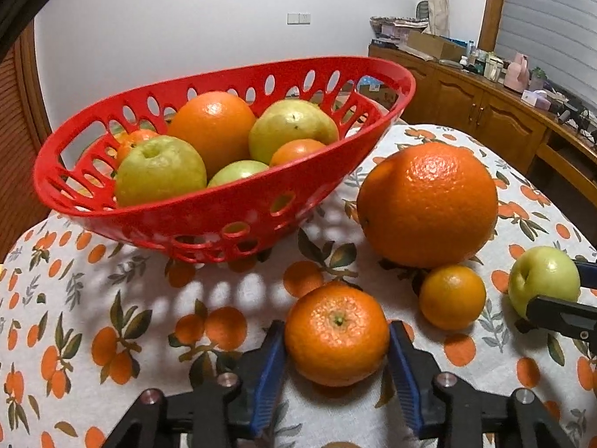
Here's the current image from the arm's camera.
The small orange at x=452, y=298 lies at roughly 12 cm from the camera.
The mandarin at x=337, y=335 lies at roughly 10 cm from the camera.
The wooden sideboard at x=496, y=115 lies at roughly 102 cm from the camera.
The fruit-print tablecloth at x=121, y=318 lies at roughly 13 cm from the camera.
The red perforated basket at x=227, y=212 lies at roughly 8 cm from the camera.
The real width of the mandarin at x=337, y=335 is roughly 4 cm.
